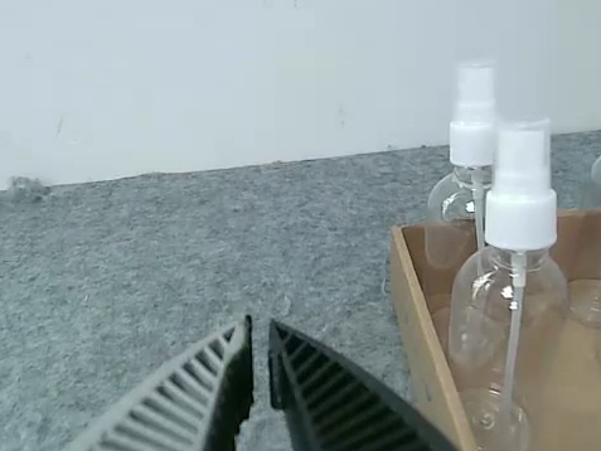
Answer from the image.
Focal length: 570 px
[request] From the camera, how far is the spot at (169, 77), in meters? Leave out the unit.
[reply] 0.493
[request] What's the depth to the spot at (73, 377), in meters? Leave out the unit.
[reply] 0.329
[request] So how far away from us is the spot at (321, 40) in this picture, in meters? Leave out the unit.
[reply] 0.484
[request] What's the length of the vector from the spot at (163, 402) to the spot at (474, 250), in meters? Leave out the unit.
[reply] 0.218
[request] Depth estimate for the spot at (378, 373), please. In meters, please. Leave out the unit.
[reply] 0.314
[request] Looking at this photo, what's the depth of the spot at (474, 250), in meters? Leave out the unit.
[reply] 0.283
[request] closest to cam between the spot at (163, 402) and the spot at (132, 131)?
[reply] spot at (163, 402)
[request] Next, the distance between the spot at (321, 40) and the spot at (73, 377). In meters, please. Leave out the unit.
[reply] 0.325
